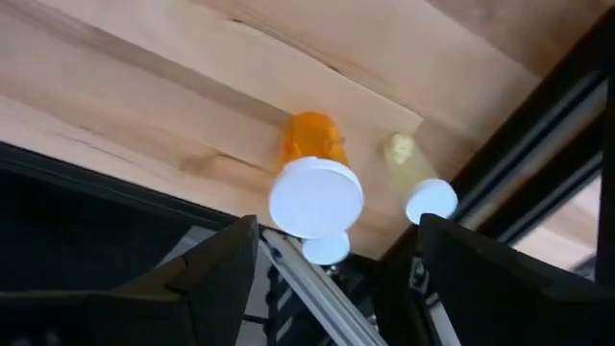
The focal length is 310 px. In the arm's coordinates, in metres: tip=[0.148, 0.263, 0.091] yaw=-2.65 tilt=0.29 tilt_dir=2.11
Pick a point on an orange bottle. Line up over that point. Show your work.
Orange bottle: at (313, 159)
Going straight down, the gripper lands at: (337, 168)
Gap right in the image: about -0.010 m
Gap up in the image: about 0.002 m
Image right, in the arm's axes = (cos(yaw), sin(yaw)) = (cos(-2.65), sin(-2.65)) = (-0.882, -0.472)
Image up, in the arm's axes = (-sin(yaw), cos(yaw)) = (0.472, -0.882)
Move = gap right * image right + gap up * image up = -0.010 * (-0.882, -0.472) + 0.002 * (0.472, -0.882) = (0.010, 0.003) m
Goal = tip + move = (0.148, 0.263) + (0.010, 0.003) = (0.158, 0.266) m
Distance to move = sqrt(0.010^2 + 0.003^2) = 0.010 m
Lined up before the move (within 0.02 m)? 0.010 < 0.02, so yes
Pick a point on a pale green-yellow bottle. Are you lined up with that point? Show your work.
Pale green-yellow bottle: at (415, 178)
Going straight down, the gripper lands at: (337, 168)
Gap right in the image: about 0.045 m
Gap up in the image: about -0.024 m
Image right, in the arm's axes = (cos(yaw), sin(yaw)) = (cos(-2.65), sin(-2.65)) = (-0.882, -0.472)
Image up, in the arm's axes = (-sin(yaw), cos(yaw)) = (0.472, -0.882)
Move = gap right * image right + gap up * image up = 0.045 * (-0.882, -0.472) + (-0.024) * (0.472, -0.882) = (-0.051, 0.000) m
Goal = tip + move = (0.148, 0.263) + (-0.051, 0.000) = (0.097, 0.263) m
Distance to move = sqrt((-0.051)^2 + 0.000^2) = 0.051 m
Lined up (within 0.02 m)? 0.051 >= 0.02, so no
